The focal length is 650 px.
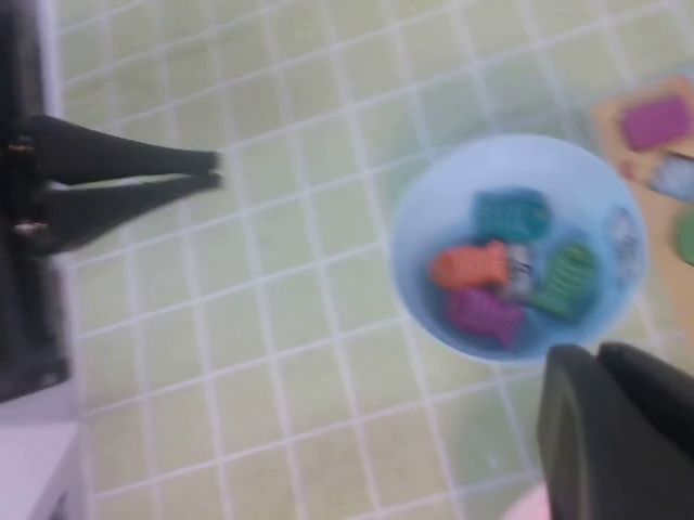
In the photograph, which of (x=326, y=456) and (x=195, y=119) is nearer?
(x=326, y=456)

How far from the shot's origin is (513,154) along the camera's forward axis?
14.55 inches

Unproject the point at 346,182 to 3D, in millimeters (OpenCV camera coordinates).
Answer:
(5, -55, 421)

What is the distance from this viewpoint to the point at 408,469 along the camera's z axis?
0.354 metres

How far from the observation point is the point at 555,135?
400 mm

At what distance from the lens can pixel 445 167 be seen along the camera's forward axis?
0.374 m

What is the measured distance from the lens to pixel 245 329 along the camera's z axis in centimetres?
40.1

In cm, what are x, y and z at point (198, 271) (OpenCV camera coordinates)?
(-8.9, 0.3, 42.1)

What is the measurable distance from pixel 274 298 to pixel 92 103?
216 mm

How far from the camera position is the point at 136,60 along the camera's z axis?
0.493 meters

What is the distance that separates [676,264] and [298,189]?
0.225m

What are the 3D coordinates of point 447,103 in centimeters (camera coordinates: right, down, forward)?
(7.1, -10.6, 42.5)

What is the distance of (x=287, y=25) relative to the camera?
0.474 meters

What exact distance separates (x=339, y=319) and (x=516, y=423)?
0.376 ft

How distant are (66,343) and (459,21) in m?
0.335

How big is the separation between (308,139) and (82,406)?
0.729ft

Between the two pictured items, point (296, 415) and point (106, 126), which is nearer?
point (296, 415)

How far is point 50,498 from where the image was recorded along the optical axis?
386 mm

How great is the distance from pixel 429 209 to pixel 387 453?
0.462 feet

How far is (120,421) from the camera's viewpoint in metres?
0.398
